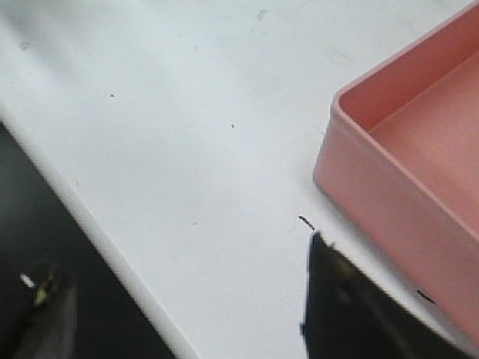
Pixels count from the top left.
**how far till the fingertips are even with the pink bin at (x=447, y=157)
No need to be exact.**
14 inches along the approach axis.

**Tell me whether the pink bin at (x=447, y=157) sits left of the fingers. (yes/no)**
No

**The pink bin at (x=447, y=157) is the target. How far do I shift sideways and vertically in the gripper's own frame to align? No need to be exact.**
It's 9 inches right and 5 inches down in the gripper's frame.

